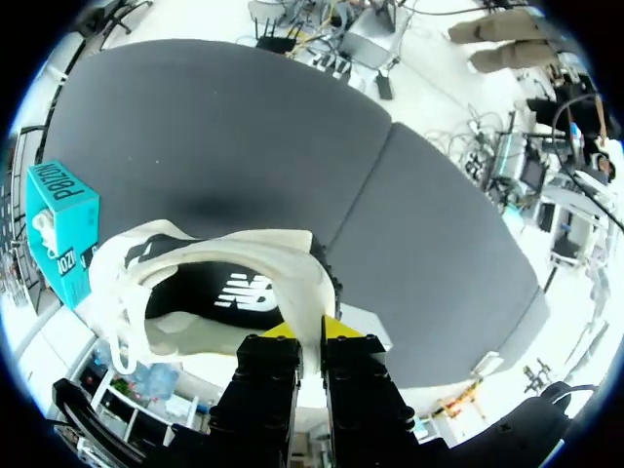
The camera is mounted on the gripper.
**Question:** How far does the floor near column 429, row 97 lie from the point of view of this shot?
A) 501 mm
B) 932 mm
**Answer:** B

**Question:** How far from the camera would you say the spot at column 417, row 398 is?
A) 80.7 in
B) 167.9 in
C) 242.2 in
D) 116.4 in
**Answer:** A

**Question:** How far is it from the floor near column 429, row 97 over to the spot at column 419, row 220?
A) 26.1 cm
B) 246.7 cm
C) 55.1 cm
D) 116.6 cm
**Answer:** D

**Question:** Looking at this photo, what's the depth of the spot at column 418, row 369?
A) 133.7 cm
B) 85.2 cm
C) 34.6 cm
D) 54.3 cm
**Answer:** D

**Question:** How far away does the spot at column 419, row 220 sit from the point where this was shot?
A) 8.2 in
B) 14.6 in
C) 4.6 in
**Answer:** B

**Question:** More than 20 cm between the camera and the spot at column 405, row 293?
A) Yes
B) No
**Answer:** A

